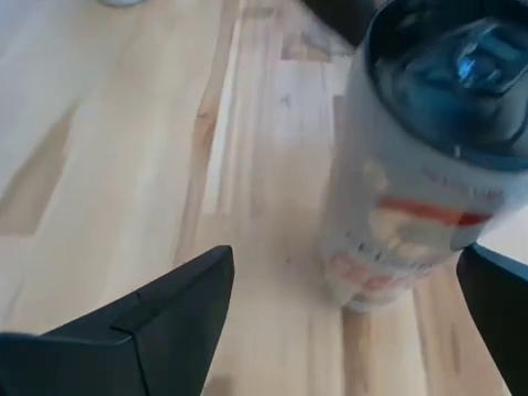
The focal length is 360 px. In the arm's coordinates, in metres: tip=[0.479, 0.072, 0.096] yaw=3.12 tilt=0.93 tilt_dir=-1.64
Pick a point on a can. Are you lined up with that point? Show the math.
Can: pixel (453, 165)
Where the gripper would land if lowered straight down: (324, 331)
Error right in the picture: about 0.018 m
Error up in the picture: about 0.006 m
Picture right, in the arm's axes = (cos(yaw), sin(yaw)) = (cos(3.12), sin(3.12)) = (-1.000, 0.022)
Picture up, in the arm's axes = (-sin(yaw), cos(yaw)) = (-0.022, -1.000)
Move = error right * picture right + error up * picture up = 0.018 * (-1.000, 0.022) + 0.006 * (-0.022, -1.000) = (-0.018, -0.006) m
New position = tip + move = (0.479, 0.072) + (-0.018, -0.006) = (0.461, 0.066) m
Length of the move = sqrt((-0.018)^2 + (-0.006)^2) = 0.019 m
Lined up (within 0.02 m)? 0.019 < 0.02, so yes
